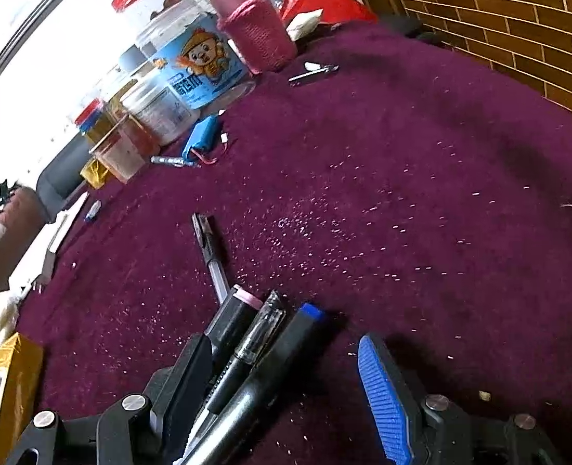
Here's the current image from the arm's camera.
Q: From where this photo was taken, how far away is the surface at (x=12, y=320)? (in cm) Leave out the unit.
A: 42.6
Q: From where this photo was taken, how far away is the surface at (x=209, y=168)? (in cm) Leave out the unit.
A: 31.4
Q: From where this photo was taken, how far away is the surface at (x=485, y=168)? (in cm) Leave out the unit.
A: 14.6
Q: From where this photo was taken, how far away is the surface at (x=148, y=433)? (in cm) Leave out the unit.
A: 6.4
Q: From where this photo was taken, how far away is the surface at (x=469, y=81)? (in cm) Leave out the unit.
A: 18.6
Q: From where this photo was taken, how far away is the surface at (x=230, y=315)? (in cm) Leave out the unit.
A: 14.8
